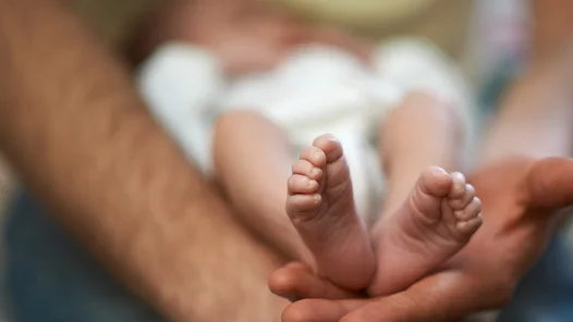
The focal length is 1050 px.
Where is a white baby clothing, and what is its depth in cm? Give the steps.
Pixel: (307, 103)
Edges: (137, 77), (474, 133)
Span in the image = √((474 - 137)² + (133 - 77)²) = 342 px
Physical span ≈ 22.0 cm
Distance = focal length × physical span / span in the image = 1050 × 22.0 / 342 = 67.5 cm
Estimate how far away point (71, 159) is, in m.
0.578
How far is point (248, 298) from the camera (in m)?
0.522
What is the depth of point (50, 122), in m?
0.587
